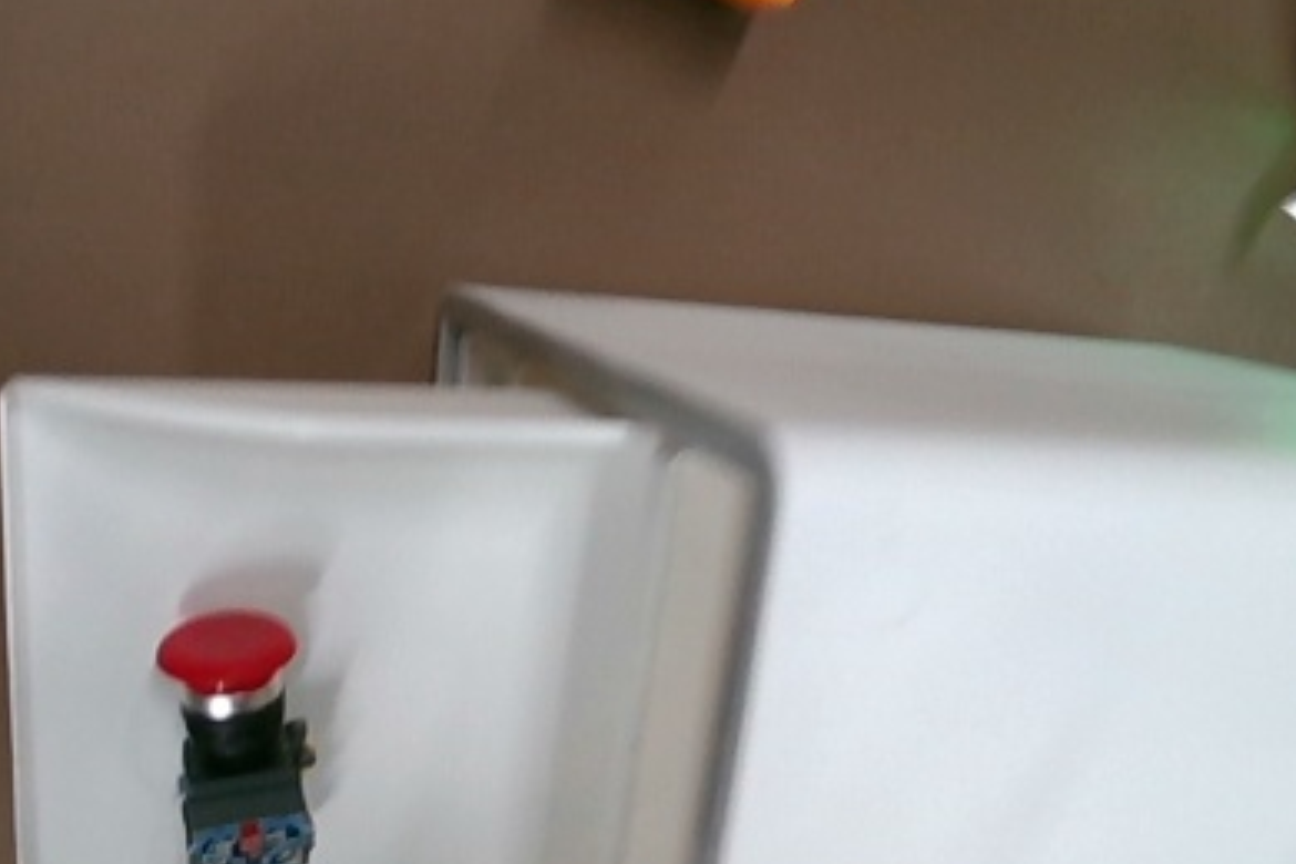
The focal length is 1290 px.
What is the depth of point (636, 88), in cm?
50.5
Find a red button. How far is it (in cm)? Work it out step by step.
Location: (220, 656)
Edges: (157, 652), (294, 652)
Size in pixels = 294 - 157 = 137 px
Real size ~ 3.2 cm
Distance from the camera = focal length * real size / size in pixels = 1290 * 3.2 / 137 = 30.1 cm
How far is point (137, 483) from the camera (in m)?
0.322
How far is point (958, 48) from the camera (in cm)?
53.7
